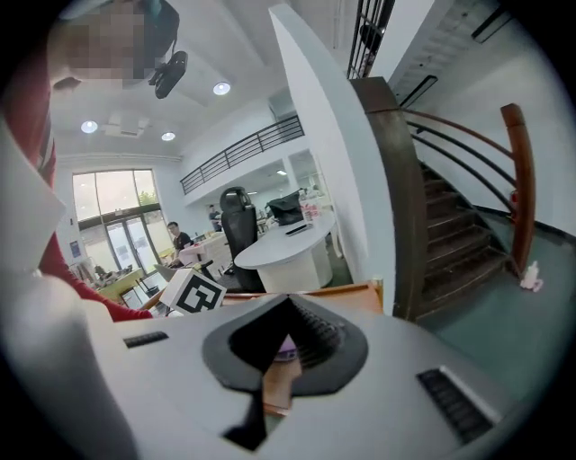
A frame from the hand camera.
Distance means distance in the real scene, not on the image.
Q1. distance between pixel (220, 120) and pixel (328, 111)?
A1. Roughly 5.78 metres.

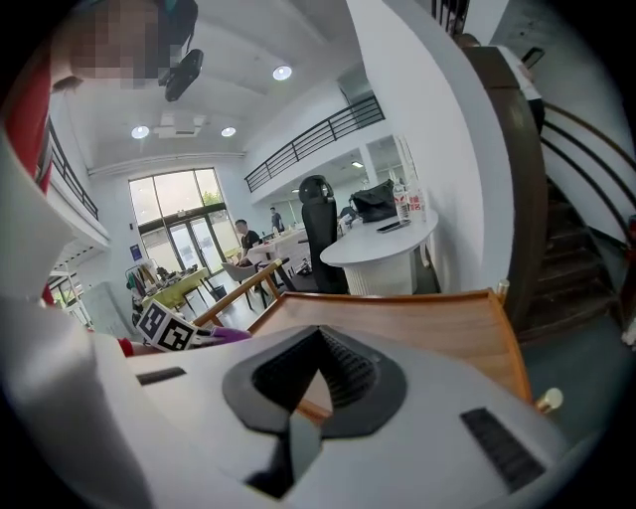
Q2. distance between pixel (404, 303) and pixel (206, 243)?
A2. Roughly 6.09 metres.

